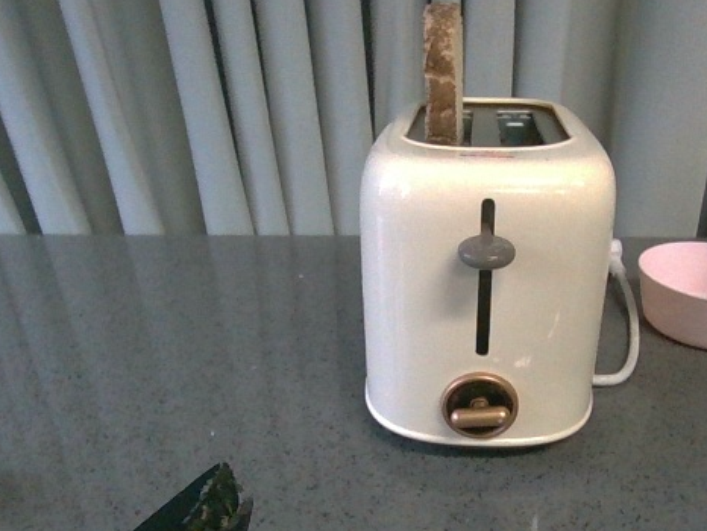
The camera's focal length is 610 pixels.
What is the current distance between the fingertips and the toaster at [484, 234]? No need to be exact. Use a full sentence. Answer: The straight-line distance between the gripper tips and the toaster at [484, 234] is 18 centimeters.
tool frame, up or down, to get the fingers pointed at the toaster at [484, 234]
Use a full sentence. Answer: For pointing at the toaster at [484, 234], the required vertical shift in the gripper frame is down.
